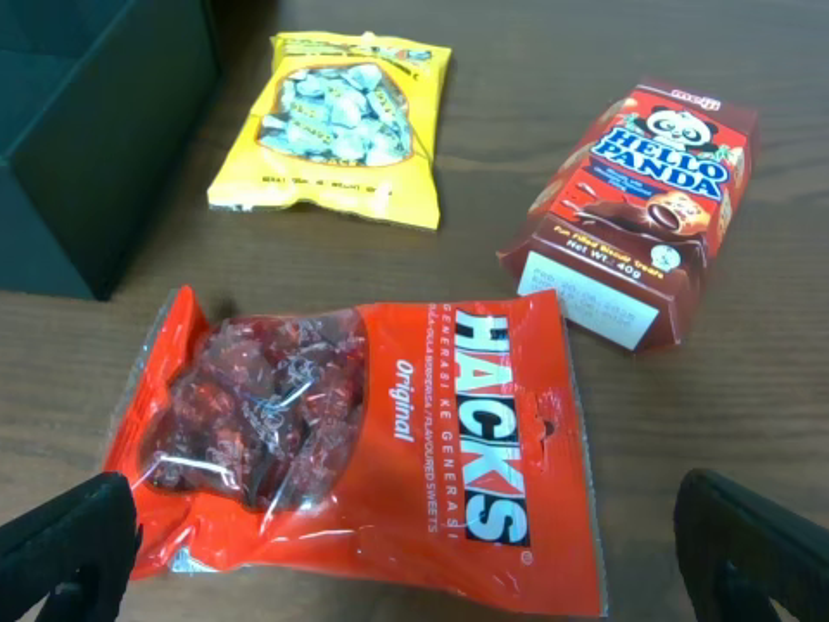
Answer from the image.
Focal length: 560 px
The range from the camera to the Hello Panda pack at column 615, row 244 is 8.7 in.
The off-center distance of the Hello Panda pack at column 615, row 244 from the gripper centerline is 3.3 in to the right.
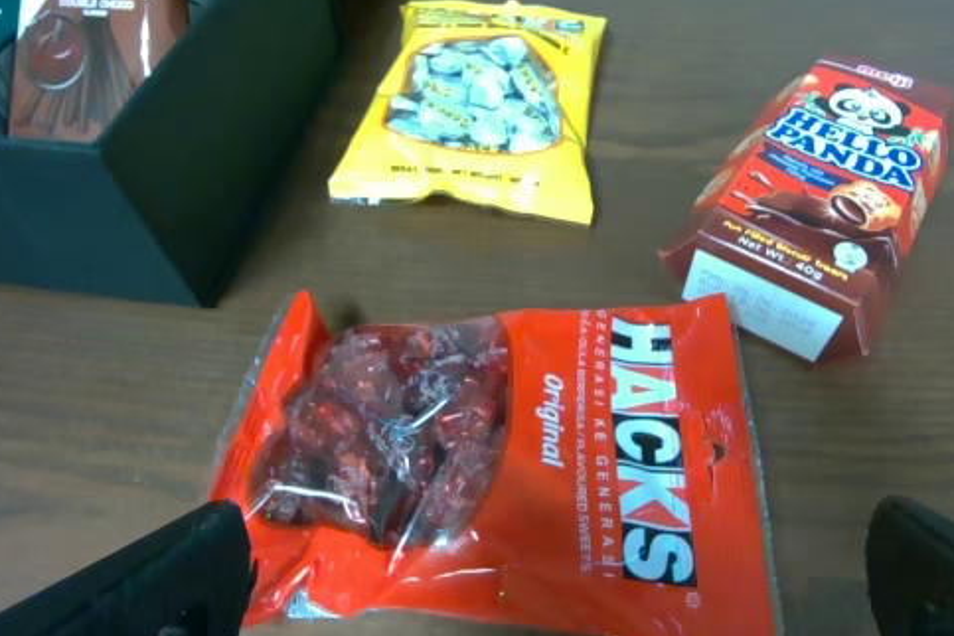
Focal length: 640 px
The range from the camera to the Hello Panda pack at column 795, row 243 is 8.7 in.
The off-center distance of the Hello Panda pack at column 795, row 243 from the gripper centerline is 3.3 in to the right.
